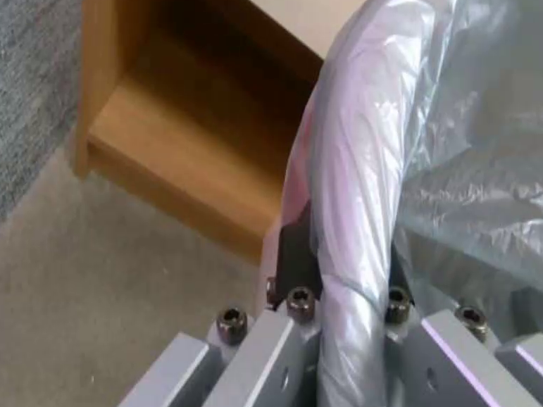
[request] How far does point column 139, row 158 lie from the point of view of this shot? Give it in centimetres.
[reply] 41.9
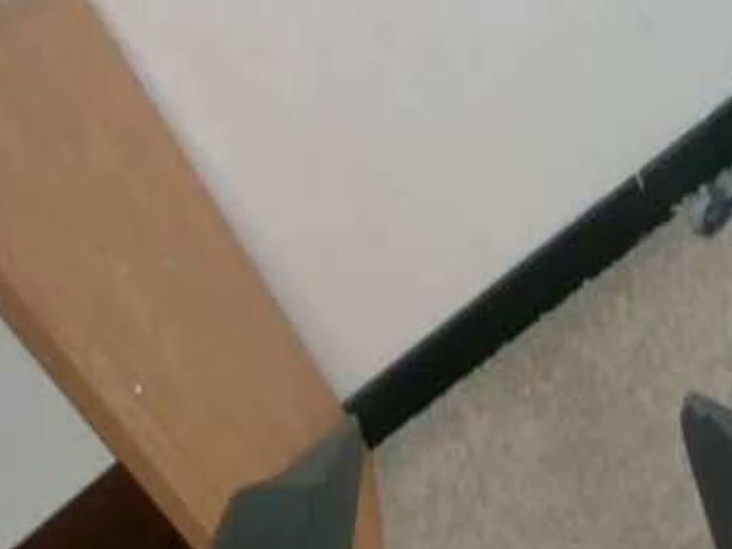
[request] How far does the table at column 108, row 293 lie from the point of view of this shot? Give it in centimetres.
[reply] 47.6
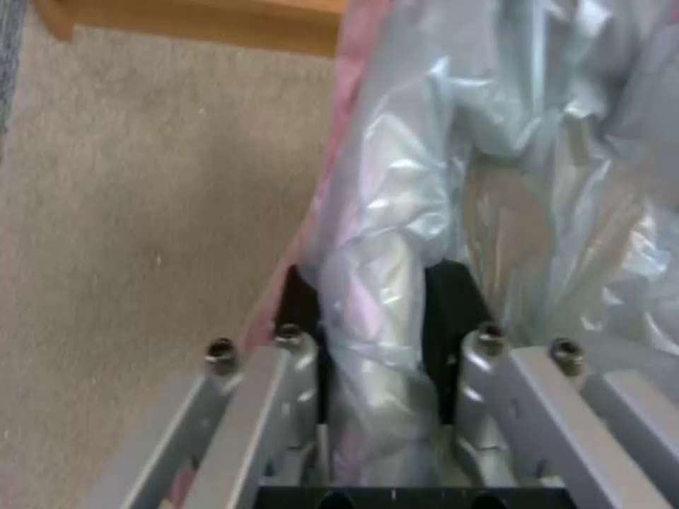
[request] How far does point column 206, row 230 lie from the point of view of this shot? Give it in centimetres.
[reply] 32.8
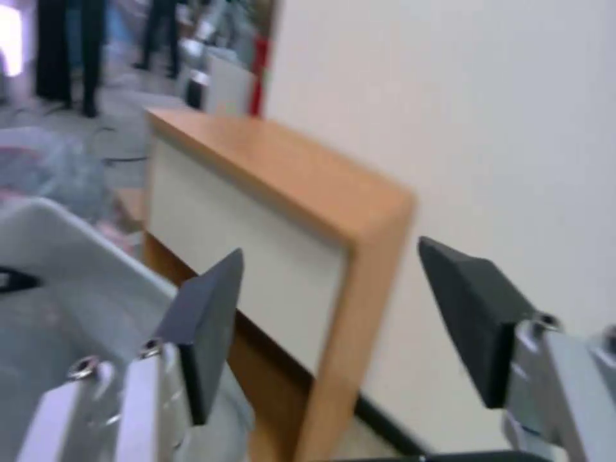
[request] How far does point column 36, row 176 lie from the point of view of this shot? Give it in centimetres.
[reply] 83.9
